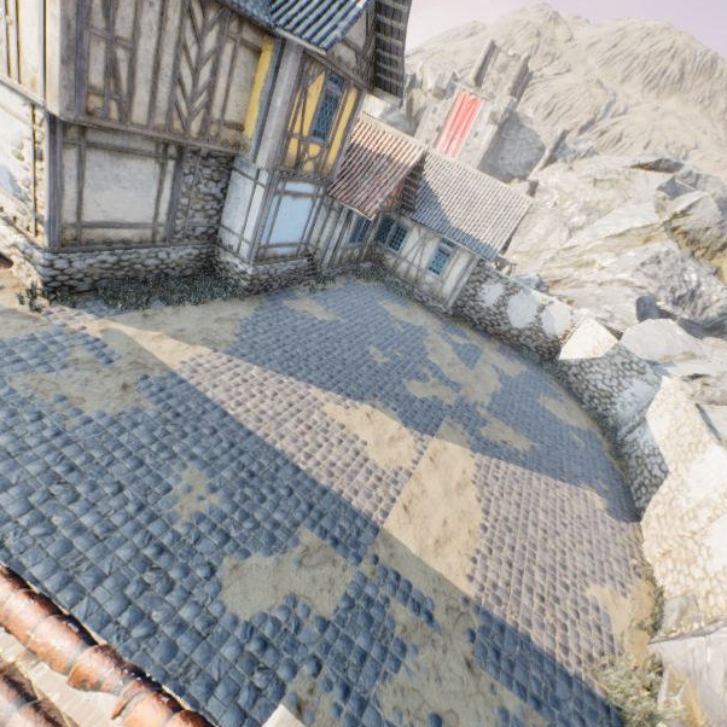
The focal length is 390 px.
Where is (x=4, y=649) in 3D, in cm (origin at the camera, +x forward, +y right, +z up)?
(137, -127, -101)

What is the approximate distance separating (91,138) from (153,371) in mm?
5042

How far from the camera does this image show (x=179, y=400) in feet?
26.7

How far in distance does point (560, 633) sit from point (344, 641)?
14.6 feet

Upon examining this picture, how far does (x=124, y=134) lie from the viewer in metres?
8.65

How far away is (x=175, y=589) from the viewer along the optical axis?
537cm

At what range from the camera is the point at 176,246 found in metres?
11.6

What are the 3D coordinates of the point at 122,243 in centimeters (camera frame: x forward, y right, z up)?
(1009, -628, 313)

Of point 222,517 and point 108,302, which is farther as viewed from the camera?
point 108,302

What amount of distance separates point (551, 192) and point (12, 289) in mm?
49581

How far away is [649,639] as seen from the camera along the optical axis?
8.07 m

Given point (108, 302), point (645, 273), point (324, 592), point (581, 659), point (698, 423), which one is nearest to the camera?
point (324, 592)

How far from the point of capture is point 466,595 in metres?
7.15

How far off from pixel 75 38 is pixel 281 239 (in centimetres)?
711

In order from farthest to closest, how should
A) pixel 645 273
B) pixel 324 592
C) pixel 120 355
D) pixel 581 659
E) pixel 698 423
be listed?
1. pixel 645 273
2. pixel 698 423
3. pixel 120 355
4. pixel 581 659
5. pixel 324 592

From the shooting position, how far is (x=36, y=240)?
28.7ft

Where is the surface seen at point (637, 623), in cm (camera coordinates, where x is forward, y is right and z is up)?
(829, 588, -560)

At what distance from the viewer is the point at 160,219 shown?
10.6 meters

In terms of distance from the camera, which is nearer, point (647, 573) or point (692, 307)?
point (647, 573)

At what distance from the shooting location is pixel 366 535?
7327mm

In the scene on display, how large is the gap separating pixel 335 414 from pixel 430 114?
163 feet

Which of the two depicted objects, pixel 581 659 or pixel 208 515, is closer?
pixel 208 515

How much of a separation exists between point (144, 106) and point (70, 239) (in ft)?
11.2
